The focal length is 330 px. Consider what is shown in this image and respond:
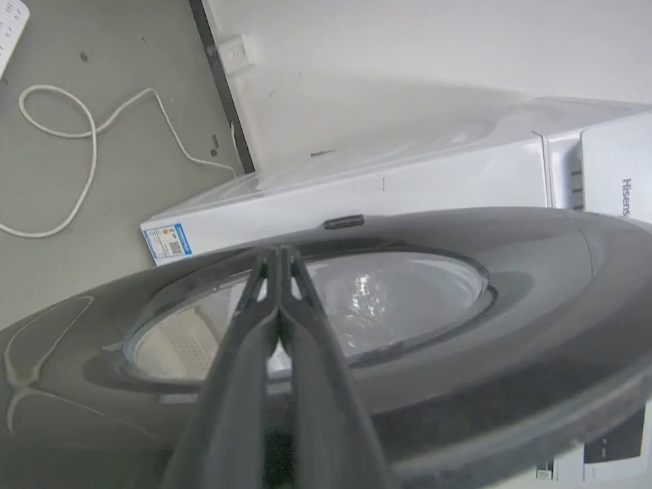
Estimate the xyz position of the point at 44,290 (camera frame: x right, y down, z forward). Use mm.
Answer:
(-475, 79, 498)

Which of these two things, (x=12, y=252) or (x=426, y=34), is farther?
(x=426, y=34)

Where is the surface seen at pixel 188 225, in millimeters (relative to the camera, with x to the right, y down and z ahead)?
(-263, -36, 607)

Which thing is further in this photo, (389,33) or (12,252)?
(389,33)

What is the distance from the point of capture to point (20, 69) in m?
0.495

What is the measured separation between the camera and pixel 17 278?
46.3 centimetres

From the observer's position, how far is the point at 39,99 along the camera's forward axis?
1.709 feet

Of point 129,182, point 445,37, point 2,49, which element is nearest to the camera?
point 2,49

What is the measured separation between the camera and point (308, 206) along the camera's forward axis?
0.524 meters

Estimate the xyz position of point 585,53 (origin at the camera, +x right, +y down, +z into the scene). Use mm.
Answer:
(613, -454, 814)

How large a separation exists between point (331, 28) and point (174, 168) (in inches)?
23.54

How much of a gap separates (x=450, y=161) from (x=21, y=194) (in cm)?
67.1

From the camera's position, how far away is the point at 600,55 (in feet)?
2.647

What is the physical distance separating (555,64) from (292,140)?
70.9 centimetres

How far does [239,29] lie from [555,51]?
867mm

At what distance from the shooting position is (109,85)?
2.165 ft

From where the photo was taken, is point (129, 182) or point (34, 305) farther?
point (129, 182)

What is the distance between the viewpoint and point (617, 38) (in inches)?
30.94

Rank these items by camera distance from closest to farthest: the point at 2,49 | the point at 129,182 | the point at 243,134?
the point at 2,49 < the point at 129,182 < the point at 243,134

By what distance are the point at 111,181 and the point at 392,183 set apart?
56.6cm

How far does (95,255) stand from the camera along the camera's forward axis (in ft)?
1.930

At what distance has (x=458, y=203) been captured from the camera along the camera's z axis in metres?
0.456

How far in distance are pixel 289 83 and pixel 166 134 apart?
42.4 cm
